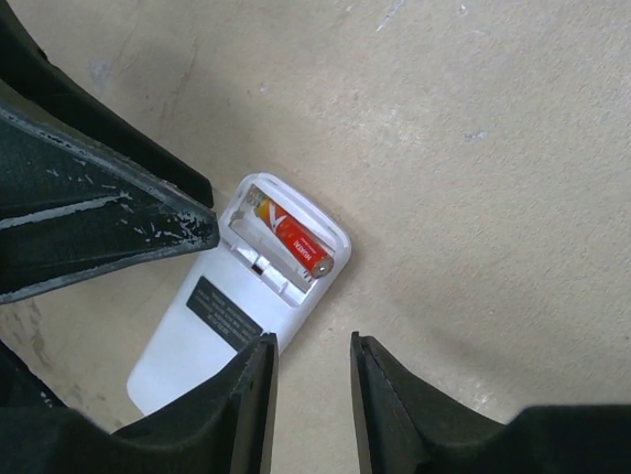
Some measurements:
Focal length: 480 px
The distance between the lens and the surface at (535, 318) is 17 cm.
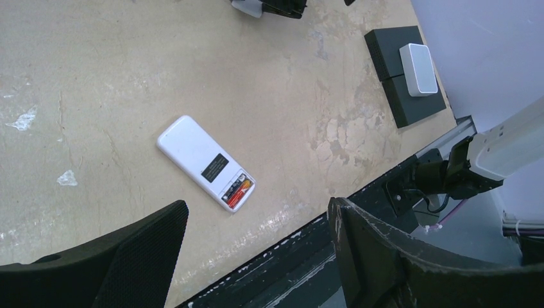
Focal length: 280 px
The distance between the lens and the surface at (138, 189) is 32 cm.
